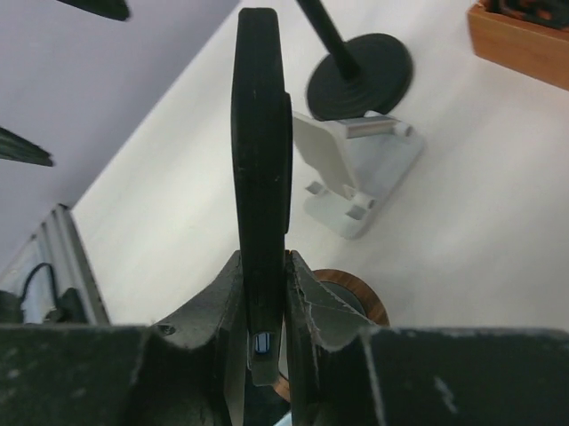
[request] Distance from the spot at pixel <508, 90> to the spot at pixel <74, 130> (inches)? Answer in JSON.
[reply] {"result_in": 24.0}
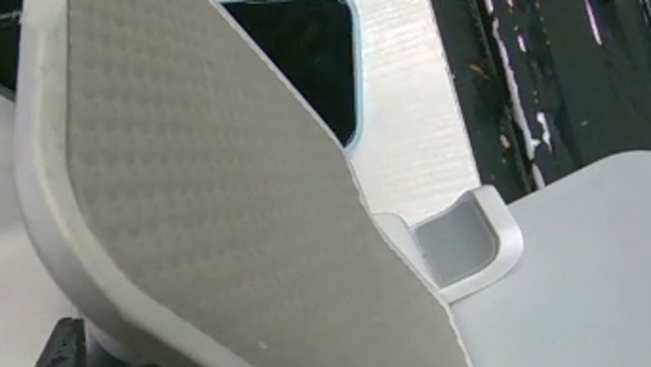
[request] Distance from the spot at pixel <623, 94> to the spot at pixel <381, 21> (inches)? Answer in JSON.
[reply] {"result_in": 4.1}
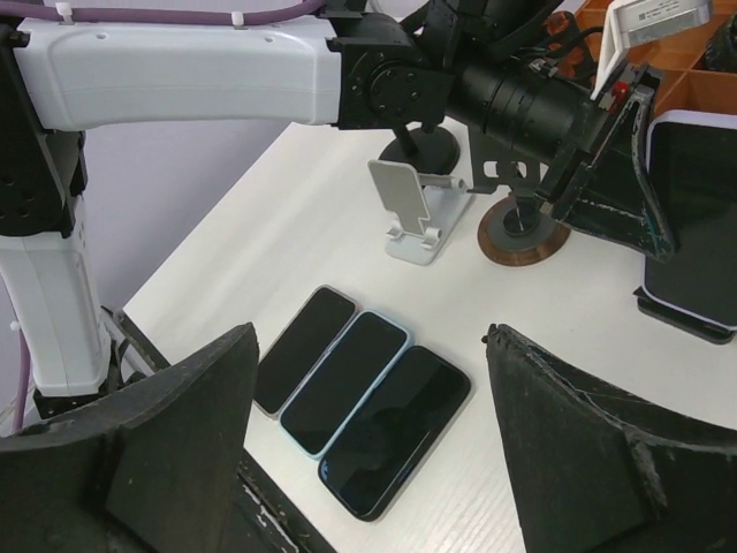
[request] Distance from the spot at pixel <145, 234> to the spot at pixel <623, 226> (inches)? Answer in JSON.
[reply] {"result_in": 28.6}
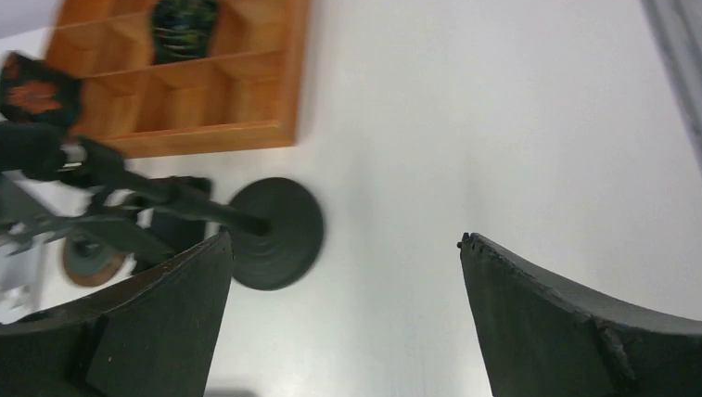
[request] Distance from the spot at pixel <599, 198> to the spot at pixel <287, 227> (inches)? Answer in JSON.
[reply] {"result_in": 10.8}
